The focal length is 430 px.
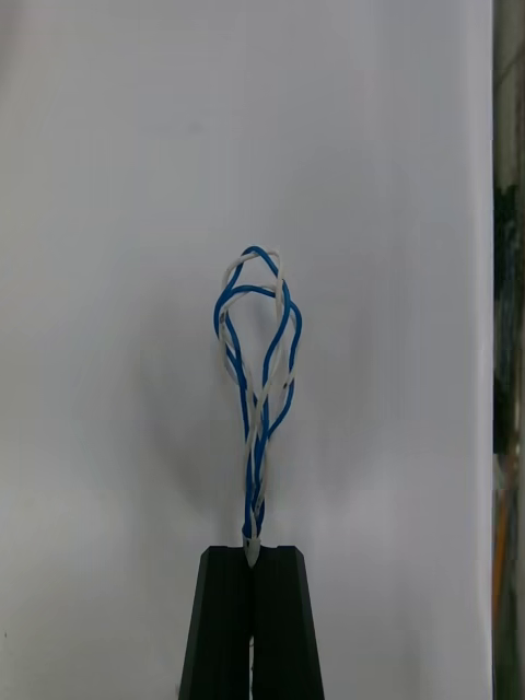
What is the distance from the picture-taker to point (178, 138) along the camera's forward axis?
3.76 inches

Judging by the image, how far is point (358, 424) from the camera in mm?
111

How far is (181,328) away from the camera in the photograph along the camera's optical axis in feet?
0.347

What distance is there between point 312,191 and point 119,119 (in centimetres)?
4.6

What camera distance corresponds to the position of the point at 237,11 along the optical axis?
89 mm

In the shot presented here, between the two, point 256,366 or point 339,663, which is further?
point 339,663

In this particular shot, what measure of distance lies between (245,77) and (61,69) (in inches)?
1.58

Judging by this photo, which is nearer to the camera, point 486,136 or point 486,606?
point 486,136

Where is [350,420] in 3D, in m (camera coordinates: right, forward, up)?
(0.025, 0.110, -0.018)

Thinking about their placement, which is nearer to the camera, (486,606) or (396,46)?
(396,46)

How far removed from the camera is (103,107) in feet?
0.309

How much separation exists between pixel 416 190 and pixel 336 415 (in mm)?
56

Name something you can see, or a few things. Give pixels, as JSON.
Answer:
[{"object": "blue-and-white twisted cable", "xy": [255, 471]}]

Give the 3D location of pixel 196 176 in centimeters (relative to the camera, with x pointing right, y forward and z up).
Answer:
(-1.3, 9.7, 3.9)

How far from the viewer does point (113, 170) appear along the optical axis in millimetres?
97

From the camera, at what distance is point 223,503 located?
117mm

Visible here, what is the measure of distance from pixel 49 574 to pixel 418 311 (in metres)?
0.126

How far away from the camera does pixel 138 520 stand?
0.392ft
